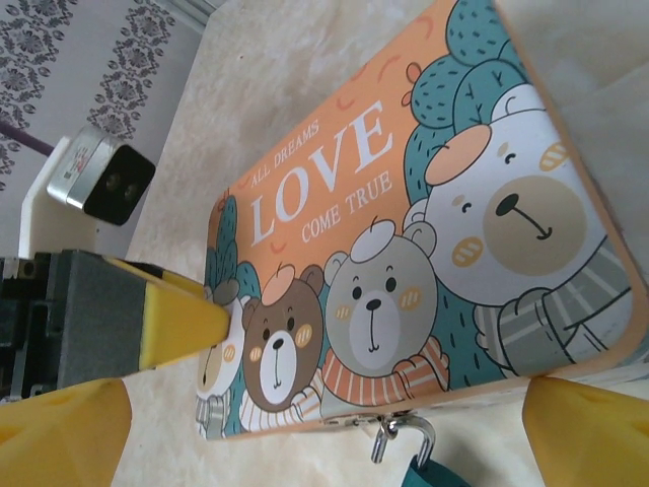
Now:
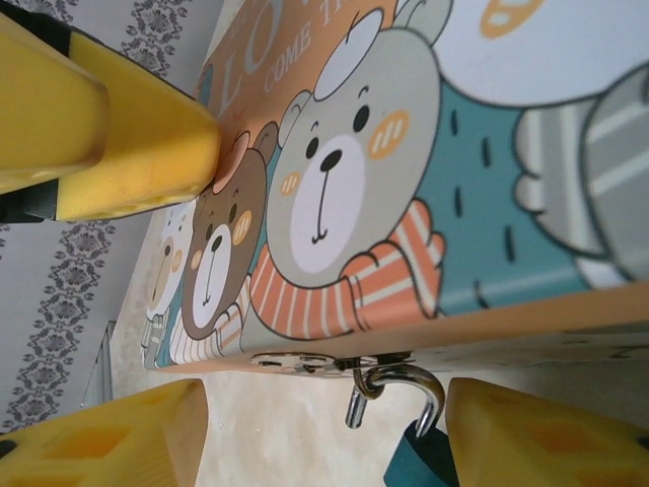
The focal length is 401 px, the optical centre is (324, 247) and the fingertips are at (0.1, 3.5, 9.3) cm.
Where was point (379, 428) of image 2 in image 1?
[384, 467]
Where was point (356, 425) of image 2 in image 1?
[379, 460]
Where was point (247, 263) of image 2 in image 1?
[316, 360]
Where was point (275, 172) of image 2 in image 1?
[327, 302]
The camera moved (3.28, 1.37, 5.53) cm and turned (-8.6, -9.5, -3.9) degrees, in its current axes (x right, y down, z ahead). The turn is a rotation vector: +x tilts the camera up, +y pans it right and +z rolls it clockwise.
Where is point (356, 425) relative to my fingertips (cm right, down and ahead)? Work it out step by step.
Match in image 1: (379, 460)
Lens distortion: small
With the camera's turn undone = (379, 460) rotated by (8.6, 9.5, 3.9) degrees = (431, 399)
Disparity in x = 431 − 356 = 75 px
Pixels from centre = 431 − 324 = 107 px
Depth = (focal length × move right − pixels from centre × move ahead) / disparity = (401 × 3.28 − 107 × 5.53) / 75 = (1315.28 − 591.71) / 75 = 723.57 / 75 = 9.6 cm
Right of the camera = (x − centre x) × depth / focal length = (356 − 324) × 9.6 / 401 = 0.8 cm
Down from the camera = (y − centre y) × depth / focal length = (425 − 247) × 9.6 / 401 = 4.3 cm
Offset = (right, down, depth) − fingertips = (0.8, 4.3, 9.6) − (0.1, 3.5, 9.3) = (0.7, 0.8, 0.3) cm
Between the fingers? yes
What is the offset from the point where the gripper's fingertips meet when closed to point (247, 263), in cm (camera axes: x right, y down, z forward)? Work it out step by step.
Match in image 1: (316, 360)
Lens distortion: small
With the camera's turn undone = (316, 360) rotated by (8.6, 9.5, 3.9) degrees = (377, 299)
Disparity in x = 377 − 247 = 130 px
Pixels from centre = 377 − 324 = 53 px
Depth = (focal length × move right − pixels from centre × move ahead) / disparity = (401 × 3.28 − 53 × 5.53) / 130 = (1315.28 − 293.09) / 130 = 1022.19 / 130 = 7.9 cm
Right of the camera = (x − centre x) × depth / focal length = (247 − 324) × 7.9 / 401 = -1.5 cm
Down from the camera = (y − centre y) × depth / focal length = (263 − 247) × 7.9 / 401 = 0.3 cm
Offset = (right, down, depth) − fingertips = (-1.5, 0.3, 7.9) − (0.1, 3.5, 9.3) = (-1.6, -3.2, -1.4) cm
Between the fingers? no
